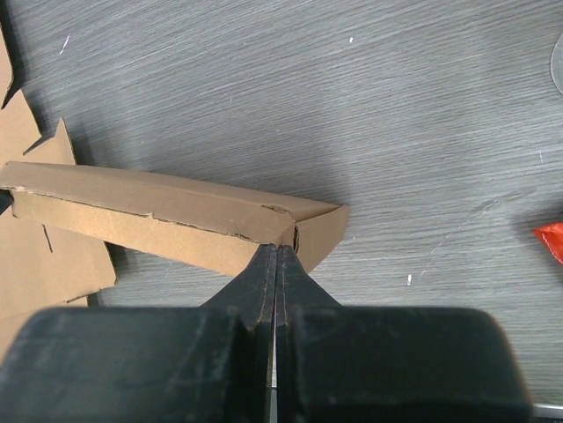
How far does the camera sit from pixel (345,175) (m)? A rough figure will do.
0.28
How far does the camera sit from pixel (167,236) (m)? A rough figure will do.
0.18
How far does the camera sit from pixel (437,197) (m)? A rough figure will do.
0.26
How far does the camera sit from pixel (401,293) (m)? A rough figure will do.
0.27
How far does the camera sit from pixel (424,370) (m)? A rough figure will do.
0.03
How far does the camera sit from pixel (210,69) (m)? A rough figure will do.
0.31
